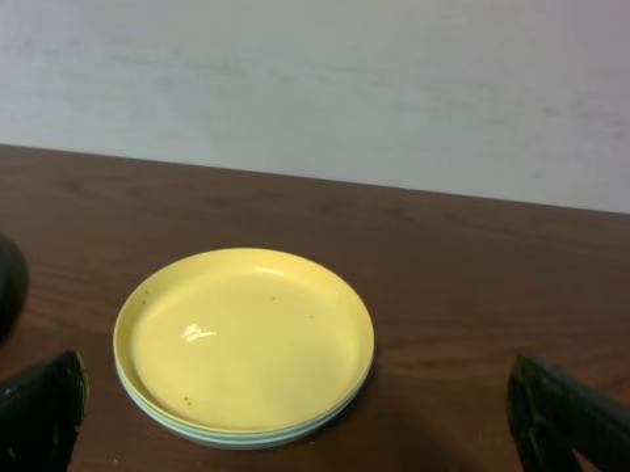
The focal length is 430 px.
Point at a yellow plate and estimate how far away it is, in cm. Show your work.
Position in the image: (243, 333)
Endpoints: (114, 341), (373, 341)
Span in the image = 373 - 114 = 259 px
Real span: about 18.3 cm
Depth = focal length * real span / span in the image = 430 * 18.3 / 259 = 30.4 cm
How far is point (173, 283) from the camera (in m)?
0.35
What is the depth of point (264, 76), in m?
0.56
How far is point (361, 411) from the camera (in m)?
0.29
